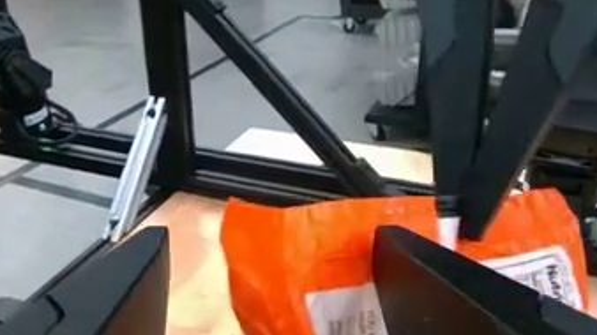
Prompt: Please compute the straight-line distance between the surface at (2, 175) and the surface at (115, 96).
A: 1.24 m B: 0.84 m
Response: B

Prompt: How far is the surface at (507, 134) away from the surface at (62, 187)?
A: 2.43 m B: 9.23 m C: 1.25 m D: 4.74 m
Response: A

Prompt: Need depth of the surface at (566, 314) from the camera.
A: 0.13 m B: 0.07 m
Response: B

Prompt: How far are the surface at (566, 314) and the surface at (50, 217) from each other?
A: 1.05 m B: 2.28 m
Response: B

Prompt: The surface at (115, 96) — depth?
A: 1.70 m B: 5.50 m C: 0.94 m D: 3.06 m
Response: D

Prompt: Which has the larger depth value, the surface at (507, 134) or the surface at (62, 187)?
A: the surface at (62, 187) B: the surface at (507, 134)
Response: A

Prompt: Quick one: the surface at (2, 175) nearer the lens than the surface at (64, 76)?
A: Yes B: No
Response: A

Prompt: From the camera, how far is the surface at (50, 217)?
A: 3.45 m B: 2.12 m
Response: B

